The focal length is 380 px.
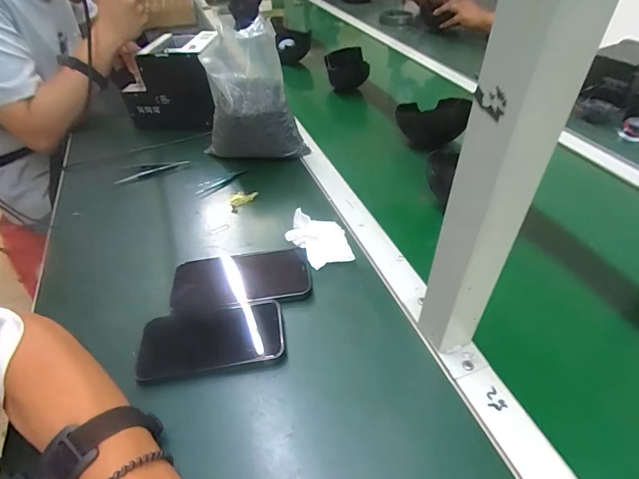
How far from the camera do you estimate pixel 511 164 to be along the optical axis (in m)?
0.242

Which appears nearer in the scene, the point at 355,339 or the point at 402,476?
the point at 402,476

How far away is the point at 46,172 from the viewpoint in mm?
886

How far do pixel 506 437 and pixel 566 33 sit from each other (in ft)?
1.000

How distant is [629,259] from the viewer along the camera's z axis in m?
0.684

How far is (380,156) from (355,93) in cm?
28.0

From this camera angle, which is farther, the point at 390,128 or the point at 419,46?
the point at 419,46

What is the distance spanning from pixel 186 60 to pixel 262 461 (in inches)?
25.68

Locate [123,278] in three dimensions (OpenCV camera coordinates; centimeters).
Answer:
(-24.6, 5.0, 48.0)

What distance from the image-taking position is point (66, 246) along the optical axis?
0.517 meters

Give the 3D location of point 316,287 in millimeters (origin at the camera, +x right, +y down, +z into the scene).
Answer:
(-3, 57, 453)

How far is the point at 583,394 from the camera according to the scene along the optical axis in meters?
0.383

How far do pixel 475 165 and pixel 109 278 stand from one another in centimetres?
44.5

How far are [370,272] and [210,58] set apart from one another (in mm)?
414

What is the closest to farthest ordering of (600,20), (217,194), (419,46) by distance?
(600,20), (217,194), (419,46)

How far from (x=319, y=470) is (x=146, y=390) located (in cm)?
17.8

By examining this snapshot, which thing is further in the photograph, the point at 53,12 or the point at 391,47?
the point at 391,47

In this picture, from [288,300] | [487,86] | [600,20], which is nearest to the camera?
[600,20]

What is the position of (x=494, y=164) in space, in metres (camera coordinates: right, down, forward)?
(0.111, -0.048, 0.243)

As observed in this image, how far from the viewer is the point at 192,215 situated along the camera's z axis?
1.830 ft

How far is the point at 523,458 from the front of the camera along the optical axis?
1.025 feet

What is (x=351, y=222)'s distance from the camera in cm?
53.4

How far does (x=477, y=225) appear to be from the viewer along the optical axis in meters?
0.278
